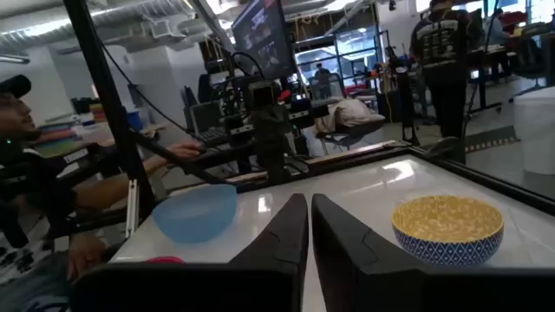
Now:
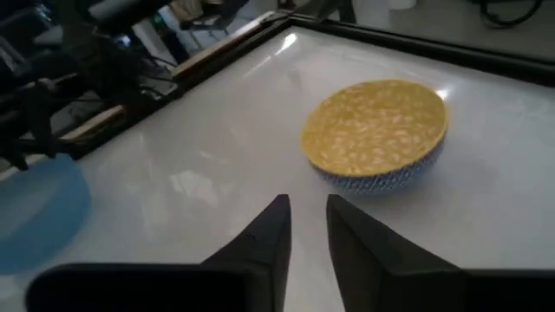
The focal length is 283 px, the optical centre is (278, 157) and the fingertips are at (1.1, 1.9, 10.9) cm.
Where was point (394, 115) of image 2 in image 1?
[469, 225]
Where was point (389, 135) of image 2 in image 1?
[462, 238]
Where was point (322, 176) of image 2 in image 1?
[398, 237]
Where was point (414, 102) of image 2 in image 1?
[485, 217]
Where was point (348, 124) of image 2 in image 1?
[431, 222]
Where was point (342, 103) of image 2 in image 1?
[430, 205]
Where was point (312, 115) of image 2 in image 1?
[404, 204]
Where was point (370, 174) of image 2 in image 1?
[434, 241]
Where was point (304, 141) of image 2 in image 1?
[394, 217]
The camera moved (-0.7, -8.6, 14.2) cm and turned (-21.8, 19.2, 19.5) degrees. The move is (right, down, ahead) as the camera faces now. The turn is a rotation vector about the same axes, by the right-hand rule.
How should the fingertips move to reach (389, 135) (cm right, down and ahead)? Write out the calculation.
Match in image 1: (462, 238)
Lens distortion: small
With the camera's turn undone = (462, 238) rotated by (21.8, -19.2, -19.5) degrees = (345, 84)
Parallax in y = 84 - 135 = -51 px
Pixels from centre = 84 - 157 = -73 px
Depth = (focal length * move down - pixels from centre * move ahead) / parallax = (283 * (-8.6) - (-73) * 14.2) / (-51) = (-2433.8 - (-1036.6)) / (-51) = -1397.2 / (-51) = 27.4 cm
Right of the camera = (x - centre x) * depth / focal length = (389 - 278) * 27.4 / 283 = 10.7 cm
Down from the camera = (y - centre y) * depth / focal length = (135 - 157) * 27.4 / 283 = -2.1 cm
From the fingertips = (right, down, depth) - fingertips = (10.7, -2.1, 27.4) - (1.1, 1.9, 10.9) = (9.6, -4.0, 16.5) cm
Is that point where the fingertips would close? no
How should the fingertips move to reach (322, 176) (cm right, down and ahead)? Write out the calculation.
Match in image 1: (398, 237)
Lens distortion: small
With the camera's turn undone = (398, 237) rotated by (21.8, -19.2, -19.5) degrees = (297, 101)
Parallax in y = 101 - 176 = -75 px
Pixels from centre = 101 - 157 = -56 px
Depth = (focal length * move down - pixels from centre * move ahead) / parallax = (283 * (-8.6) - (-56) * 14.2) / (-75) = (-2433.8 - (-795.2)) / (-75) = -1638.6 / (-75) = 21.8 cm
Right of the camera = (x - centre x) * depth / focal length = (322 - 278) * 21.8 / 283 = 3.4 cm
Down from the camera = (y - centre y) * depth / focal length = (176 - 157) * 21.8 / 283 = 1.5 cm
From the fingertips = (right, down, depth) - fingertips = (3.4, 1.5, 21.8) - (1.1, 1.9, 10.9) = (2.3, -0.4, 10.9) cm
Is that point where the fingertips would close? no
